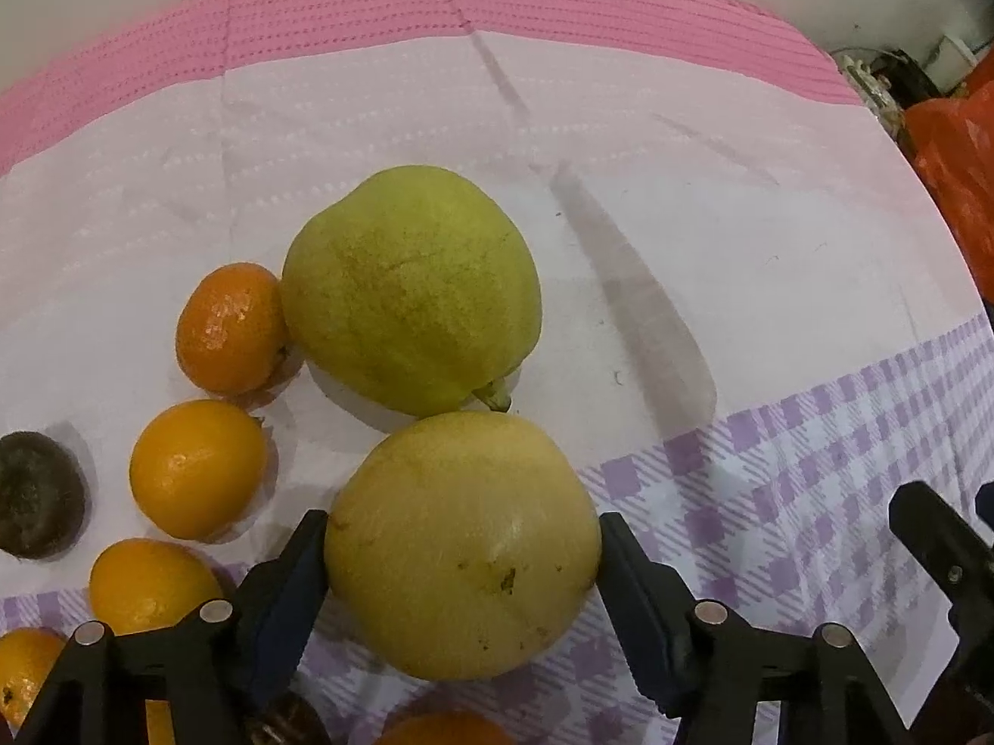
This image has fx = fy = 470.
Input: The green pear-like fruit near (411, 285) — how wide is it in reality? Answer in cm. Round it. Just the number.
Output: 6
